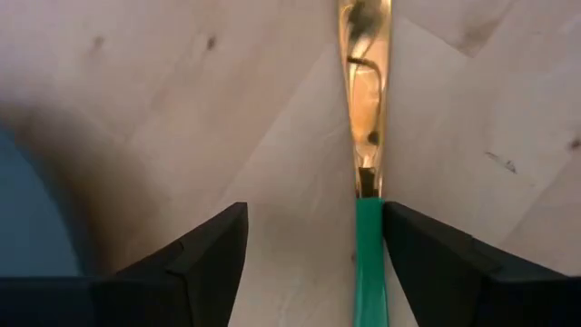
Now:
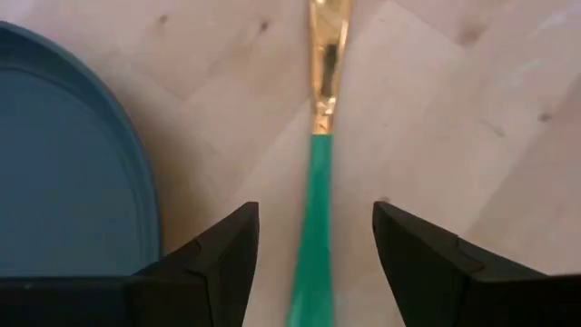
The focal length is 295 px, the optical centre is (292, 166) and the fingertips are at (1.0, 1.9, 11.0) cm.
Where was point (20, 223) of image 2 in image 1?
out of view
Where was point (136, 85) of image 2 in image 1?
[76, 122]
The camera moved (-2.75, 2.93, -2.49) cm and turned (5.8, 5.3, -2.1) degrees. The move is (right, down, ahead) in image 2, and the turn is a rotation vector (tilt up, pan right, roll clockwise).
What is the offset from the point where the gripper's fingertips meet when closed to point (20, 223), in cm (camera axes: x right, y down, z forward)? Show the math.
Match in image 1: out of view, so can't triangulate
Depth by eye ≈ 12.8 cm
Right of the camera ≈ -12.0 cm
Down from the camera ≈ 2.5 cm
Offset = (right, down, depth) - fingertips = (-12.0, 2.5, 12.8) - (1.0, 1.9, 11.0) = (-13.0, 0.6, 1.8) cm
Would closing now pinch that exact spot? no
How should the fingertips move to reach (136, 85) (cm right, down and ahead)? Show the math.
Match in image 1: (76, 122)
Lens distortion: small
Without the rotation = (76, 122) rotated by (-5.8, -5.3, 2.1) degrees = (35, 141)
Disparity in x = 35 - 136 = -101 px
Pixels from centre = 35 - 292 = -257 px
Depth = (focal length × move right - pixels from centre × move ahead) / disparity = (295 × (-2.75) - (-257) × (-2.49)) / (-101) = (-811.25 - 639.93) / (-101) = -1451.18 / (-101) = 14.4 cm
Right of the camera = (x - centre x) × depth / focal length = (136 - 292) × 14.4 / 295 = -7.6 cm
Down from the camera = (y - centre y) × depth / focal length = (85 - 166) × 14.4 / 295 = -4.0 cm
Offset = (right, down, depth) - fingertips = (-7.6, -4.0, 14.4) - (1.0, 1.9, 11.0) = (-8.6, -5.9, 3.4) cm
Would closing now pinch that exact spot? no
